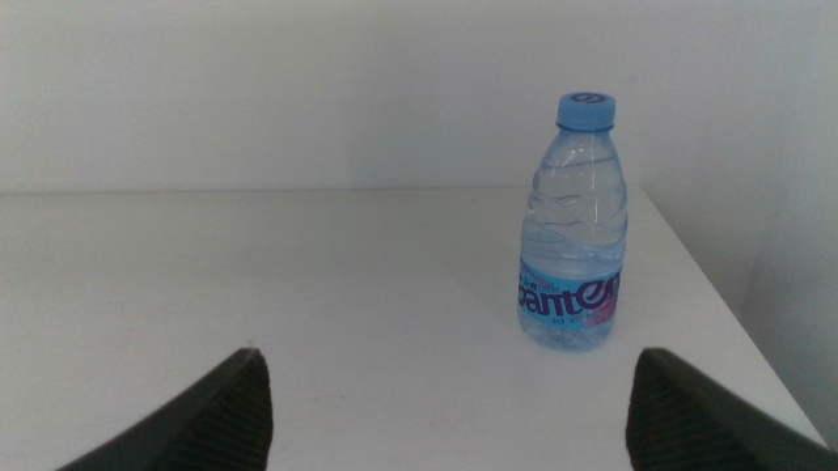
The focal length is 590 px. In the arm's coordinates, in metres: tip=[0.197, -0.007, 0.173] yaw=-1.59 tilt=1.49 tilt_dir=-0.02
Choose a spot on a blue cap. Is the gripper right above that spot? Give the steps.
Blue cap: at (585, 106)
Where the gripper would land: below the picture
Error right in the picture: about 0.089 m
Error up in the picture: about 0.243 m
Picture right, in the arm's axes = (cos(yaw), sin(yaw)) = (cos(-1.59), sin(-1.59)) = (-0.019, -1.000)
Picture up, in the arm's axes = (-sin(yaw), cos(yaw)) = (1.000, -0.019)
Move = error right * picture right + error up * picture up = 0.089 * (-0.019, -1.000) + 0.243 * (1.000, -0.019) = (0.241, -0.094) m
Goal = tip + move = (0.197, -0.007) + (0.241, -0.094) = (0.438, -0.101) m
Distance to move = sqrt(0.241^2 + (-0.094)^2) = 0.259 m
Lined up (within 0.02 m)? 0.259 >= 0.02, so no
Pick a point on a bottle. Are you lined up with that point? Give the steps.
Bottle: at (574, 224)
Where the gripper would land: below the picture
Error right in the picture: about 0.087 m
Error up in the picture: about 0.239 m
Picture right, in the arm's axes = (cos(yaw), sin(yaw)) = (cos(-1.59), sin(-1.59)) = (-0.019, -1.000)
Picture up, in the arm's axes = (-sin(yaw), cos(yaw)) = (1.000, -0.019)
Move = error right * picture right + error up * picture up = 0.087 * (-0.019, -1.000) + 0.239 * (1.000, -0.019) = (0.237, -0.092) m
Goal = tip + move = (0.197, -0.007) + (0.237, -0.092) = (0.434, -0.099) m
Distance to move = sqrt(0.237^2 + (-0.092)^2) = 0.254 m
Lined up (within 0.02 m)? 0.254 >= 0.02, so no
